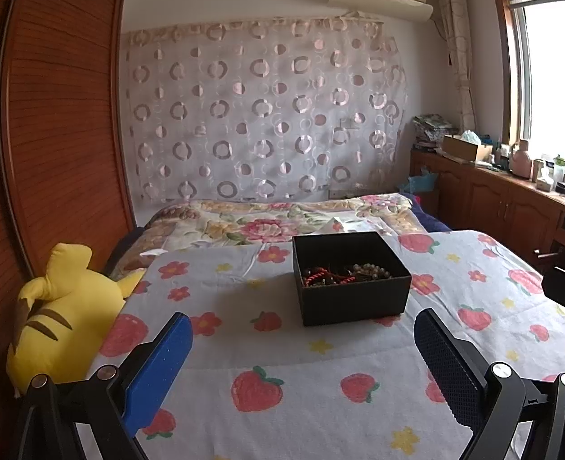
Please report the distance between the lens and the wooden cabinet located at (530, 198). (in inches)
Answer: 39.6 inches
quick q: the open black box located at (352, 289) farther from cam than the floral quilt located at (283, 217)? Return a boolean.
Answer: False
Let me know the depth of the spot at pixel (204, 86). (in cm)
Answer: 185.7 centimeters
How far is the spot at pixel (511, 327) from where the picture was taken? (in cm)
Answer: 24.5 centimeters
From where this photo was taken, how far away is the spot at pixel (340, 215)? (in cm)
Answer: 136.4 centimeters
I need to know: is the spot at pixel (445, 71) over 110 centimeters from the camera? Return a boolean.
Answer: True
